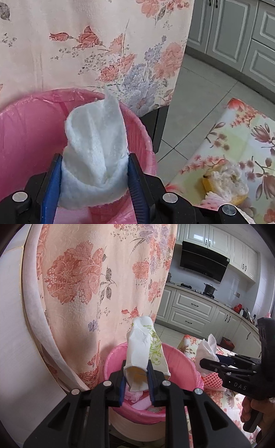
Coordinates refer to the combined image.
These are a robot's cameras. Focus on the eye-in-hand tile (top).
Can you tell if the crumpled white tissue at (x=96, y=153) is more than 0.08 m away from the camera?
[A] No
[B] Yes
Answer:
[B] Yes
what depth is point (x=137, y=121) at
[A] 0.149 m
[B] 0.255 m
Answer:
[B] 0.255 m
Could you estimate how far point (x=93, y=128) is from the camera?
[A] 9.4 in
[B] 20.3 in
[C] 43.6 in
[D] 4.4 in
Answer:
[D] 4.4 in
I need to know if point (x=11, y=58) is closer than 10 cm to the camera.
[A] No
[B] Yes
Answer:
[A] No
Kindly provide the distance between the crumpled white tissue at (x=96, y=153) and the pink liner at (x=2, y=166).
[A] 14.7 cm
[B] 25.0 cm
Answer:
[B] 25.0 cm
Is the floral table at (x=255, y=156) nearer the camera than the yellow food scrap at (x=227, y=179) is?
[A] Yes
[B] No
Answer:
[B] No
